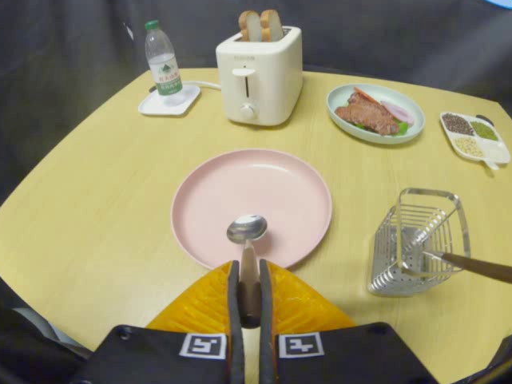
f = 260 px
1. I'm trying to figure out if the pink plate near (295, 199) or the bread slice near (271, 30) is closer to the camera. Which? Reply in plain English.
The pink plate.
